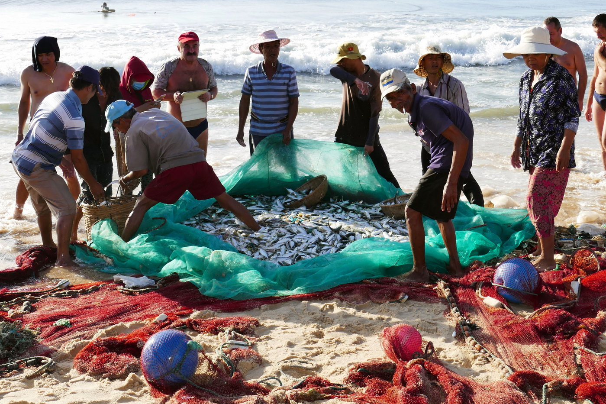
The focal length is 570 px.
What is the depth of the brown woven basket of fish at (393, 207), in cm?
591.0
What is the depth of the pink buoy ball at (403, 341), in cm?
359.4
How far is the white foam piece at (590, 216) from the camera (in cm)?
641.4
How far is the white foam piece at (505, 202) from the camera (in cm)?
672.7
